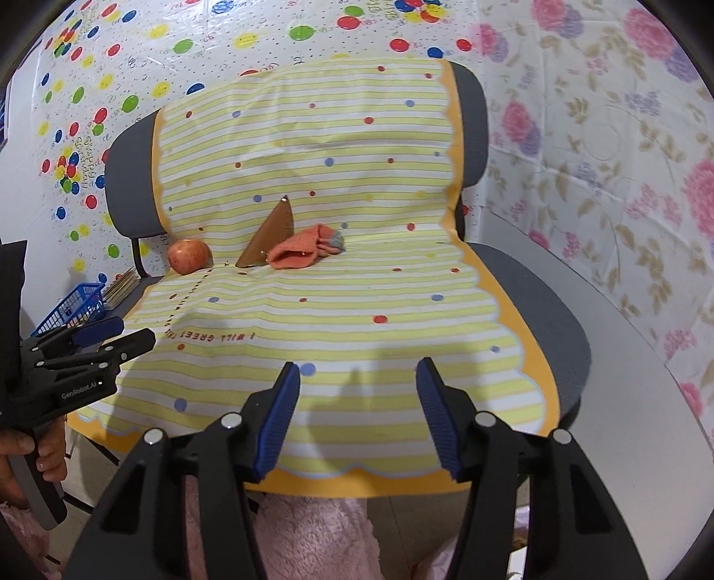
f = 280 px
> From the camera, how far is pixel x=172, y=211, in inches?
roughly 17 inches
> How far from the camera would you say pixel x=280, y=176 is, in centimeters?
roughly 41 centimeters
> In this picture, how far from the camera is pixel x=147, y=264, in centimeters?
roughly 58 centimeters
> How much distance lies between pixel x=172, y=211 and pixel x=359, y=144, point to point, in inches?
roughly 15 inches
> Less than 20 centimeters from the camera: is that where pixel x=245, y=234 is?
no
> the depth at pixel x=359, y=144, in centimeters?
roughly 39 centimeters
